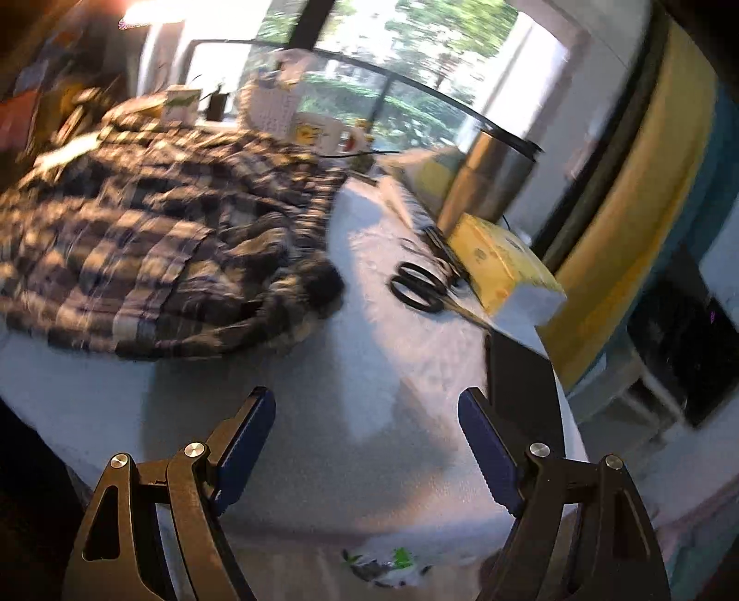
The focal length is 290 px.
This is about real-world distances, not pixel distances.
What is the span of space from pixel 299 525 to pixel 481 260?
10.28 inches

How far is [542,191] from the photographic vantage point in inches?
61.29

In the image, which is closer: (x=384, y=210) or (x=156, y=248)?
(x=156, y=248)

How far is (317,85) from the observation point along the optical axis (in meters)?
1.476

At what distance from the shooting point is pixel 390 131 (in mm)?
1743

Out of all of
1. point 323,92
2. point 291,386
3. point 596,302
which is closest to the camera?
point 291,386

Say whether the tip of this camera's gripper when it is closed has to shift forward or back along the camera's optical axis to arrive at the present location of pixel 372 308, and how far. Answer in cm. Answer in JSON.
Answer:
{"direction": "forward", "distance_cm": 7.3}

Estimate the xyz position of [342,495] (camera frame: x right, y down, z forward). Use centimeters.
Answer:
(-1.1, 7.9, 10.8)

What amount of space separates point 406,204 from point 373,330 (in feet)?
0.710

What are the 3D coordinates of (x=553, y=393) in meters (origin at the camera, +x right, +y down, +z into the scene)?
(0.153, 0.062, 0.192)

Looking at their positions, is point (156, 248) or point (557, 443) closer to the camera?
point (156, 248)

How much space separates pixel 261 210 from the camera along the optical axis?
0.194m

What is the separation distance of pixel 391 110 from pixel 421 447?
2126 millimetres

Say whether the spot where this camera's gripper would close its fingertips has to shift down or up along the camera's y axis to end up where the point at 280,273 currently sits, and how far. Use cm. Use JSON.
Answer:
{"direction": "up", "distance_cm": 6.0}

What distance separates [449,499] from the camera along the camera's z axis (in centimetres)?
11.9

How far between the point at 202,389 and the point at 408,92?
2162 millimetres

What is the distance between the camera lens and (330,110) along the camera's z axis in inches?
63.37

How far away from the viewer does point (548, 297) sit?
0.792 ft

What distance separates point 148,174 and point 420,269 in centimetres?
29.0

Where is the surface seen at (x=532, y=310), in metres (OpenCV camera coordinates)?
(0.166, -0.007, 0.252)

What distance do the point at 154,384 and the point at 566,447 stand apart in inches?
10.80

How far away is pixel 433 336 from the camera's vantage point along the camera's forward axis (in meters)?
0.204

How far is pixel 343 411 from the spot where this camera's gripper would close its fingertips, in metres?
0.020

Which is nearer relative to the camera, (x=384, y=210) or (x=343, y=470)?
(x=343, y=470)

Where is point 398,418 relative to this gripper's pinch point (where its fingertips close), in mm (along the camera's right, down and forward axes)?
(16, 18, 18)

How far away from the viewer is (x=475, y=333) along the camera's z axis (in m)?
0.223

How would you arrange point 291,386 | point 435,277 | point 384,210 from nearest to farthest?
point 291,386, point 435,277, point 384,210
